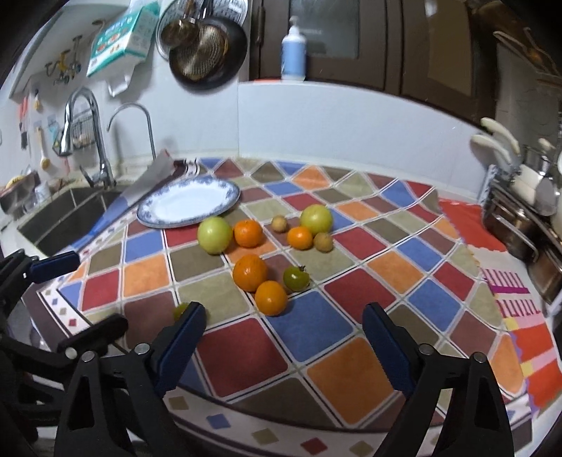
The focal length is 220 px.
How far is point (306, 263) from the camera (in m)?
0.283
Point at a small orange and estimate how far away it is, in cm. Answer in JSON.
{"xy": [300, 237], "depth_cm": 29.2}
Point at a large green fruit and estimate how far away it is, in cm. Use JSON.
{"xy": [214, 235], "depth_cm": 26.7}
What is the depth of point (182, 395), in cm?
13.6
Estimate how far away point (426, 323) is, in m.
0.202
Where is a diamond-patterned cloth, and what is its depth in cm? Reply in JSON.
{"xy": [317, 327], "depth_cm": 20.6}
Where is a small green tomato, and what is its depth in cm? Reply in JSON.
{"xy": [295, 278], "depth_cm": 23.3}
